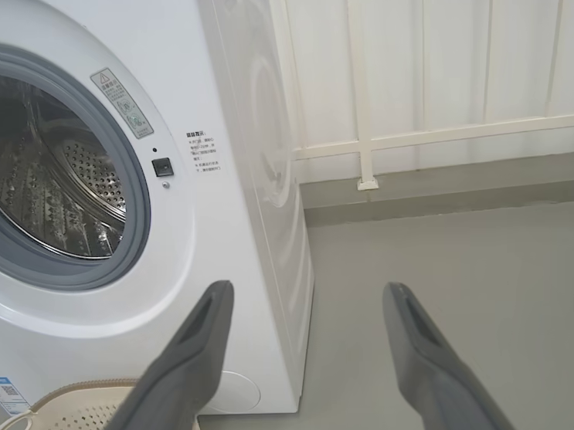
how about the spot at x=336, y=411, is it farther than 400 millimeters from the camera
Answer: yes
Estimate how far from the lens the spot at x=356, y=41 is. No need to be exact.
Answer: 1129 millimeters
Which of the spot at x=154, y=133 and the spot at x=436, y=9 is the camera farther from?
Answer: the spot at x=436, y=9
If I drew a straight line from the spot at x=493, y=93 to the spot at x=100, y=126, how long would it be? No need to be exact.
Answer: 1154 millimeters
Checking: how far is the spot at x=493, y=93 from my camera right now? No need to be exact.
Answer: 1199 millimeters
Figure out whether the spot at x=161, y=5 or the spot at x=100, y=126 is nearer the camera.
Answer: the spot at x=161, y=5
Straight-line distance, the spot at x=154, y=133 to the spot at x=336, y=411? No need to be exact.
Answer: 520 millimeters
